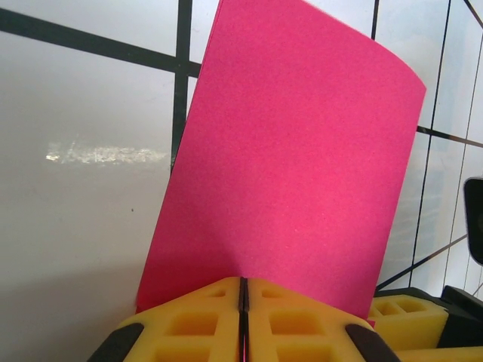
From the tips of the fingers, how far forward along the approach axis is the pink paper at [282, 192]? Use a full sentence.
The along-axis distance from the fingertips to the pink paper works out to 2.5 centimeters.
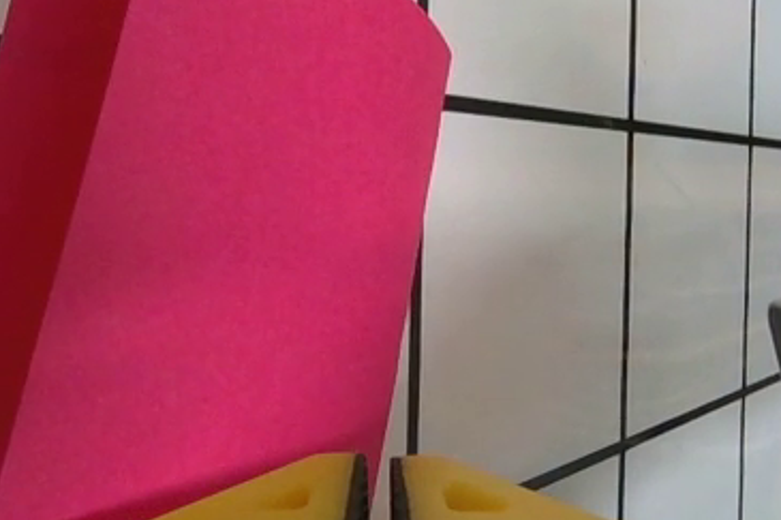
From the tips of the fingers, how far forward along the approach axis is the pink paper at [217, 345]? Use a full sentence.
The along-axis distance from the fingertips to the pink paper at [217, 345] works out to 5.5 centimeters.
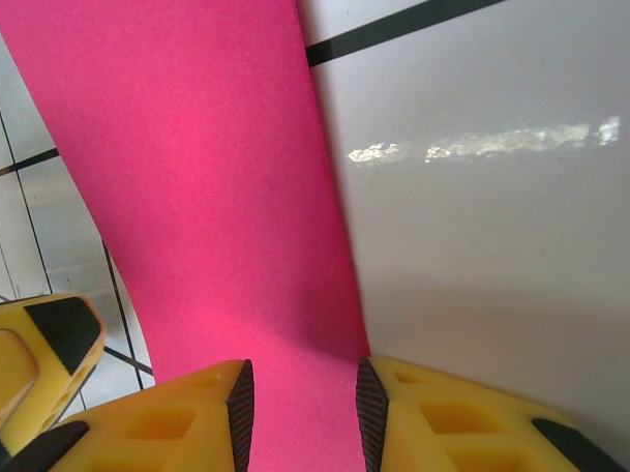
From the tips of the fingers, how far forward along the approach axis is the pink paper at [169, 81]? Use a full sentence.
The along-axis distance from the fingertips to the pink paper works out to 3.8 centimeters.
